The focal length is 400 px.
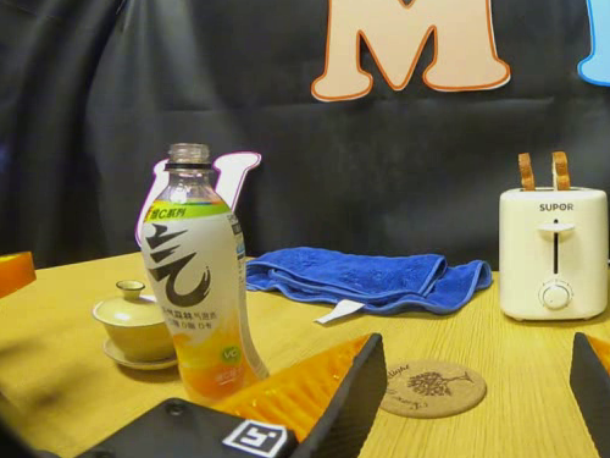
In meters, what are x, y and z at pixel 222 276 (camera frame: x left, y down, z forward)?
(0.060, 0.038, 0.274)

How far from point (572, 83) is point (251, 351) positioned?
0.67 meters

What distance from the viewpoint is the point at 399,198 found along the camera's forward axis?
0.73 metres

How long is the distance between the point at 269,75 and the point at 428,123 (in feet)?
1.27

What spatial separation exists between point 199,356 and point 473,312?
1.165ft

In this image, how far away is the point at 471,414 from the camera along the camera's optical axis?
25.8 cm

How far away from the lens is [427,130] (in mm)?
674

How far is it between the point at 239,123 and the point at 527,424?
0.83m

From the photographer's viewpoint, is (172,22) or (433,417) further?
(172,22)

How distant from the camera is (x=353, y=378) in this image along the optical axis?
0.12m

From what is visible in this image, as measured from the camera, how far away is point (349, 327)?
473 millimetres

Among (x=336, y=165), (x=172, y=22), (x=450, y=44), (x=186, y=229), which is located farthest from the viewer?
(x=172, y=22)

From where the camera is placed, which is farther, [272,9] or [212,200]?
[272,9]

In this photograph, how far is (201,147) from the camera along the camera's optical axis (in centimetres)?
28.4

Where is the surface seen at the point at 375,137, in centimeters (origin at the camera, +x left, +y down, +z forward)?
(-13.0, -19.7, 72.7)

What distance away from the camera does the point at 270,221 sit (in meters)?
0.88

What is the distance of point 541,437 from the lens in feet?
0.67

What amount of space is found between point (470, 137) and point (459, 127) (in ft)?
0.10

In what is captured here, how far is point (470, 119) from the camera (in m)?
0.63

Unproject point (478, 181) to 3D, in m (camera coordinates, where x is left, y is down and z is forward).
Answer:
(-0.311, -0.096, 0.650)

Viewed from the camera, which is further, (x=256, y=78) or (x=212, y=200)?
(x=256, y=78)

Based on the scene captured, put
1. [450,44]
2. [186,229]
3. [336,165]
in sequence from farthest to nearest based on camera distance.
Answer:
[336,165], [450,44], [186,229]

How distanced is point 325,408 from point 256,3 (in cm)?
97.6
